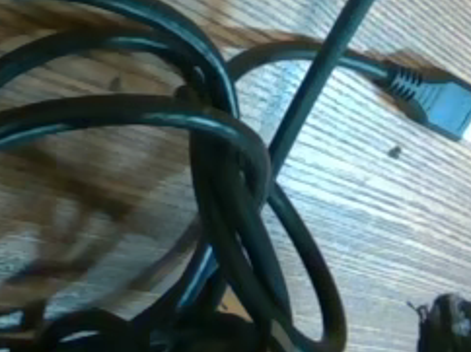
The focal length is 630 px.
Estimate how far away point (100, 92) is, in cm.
15.8
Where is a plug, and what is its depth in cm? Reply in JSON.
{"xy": [442, 102], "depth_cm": 22.4}
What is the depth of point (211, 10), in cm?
16.6
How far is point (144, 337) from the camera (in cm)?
16.4
